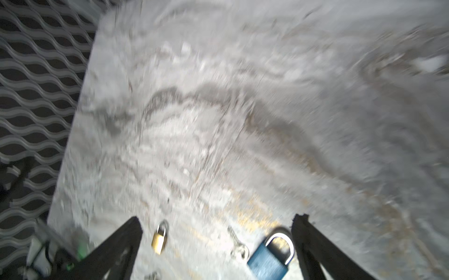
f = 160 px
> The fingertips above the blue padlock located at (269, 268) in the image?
Yes
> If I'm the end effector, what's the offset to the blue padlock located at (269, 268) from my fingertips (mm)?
right: 64, down: 128, forward: 37
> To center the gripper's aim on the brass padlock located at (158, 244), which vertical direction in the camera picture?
down
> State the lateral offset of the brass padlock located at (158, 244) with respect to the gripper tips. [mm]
left: 101
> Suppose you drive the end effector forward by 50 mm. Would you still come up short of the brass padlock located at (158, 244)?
Yes
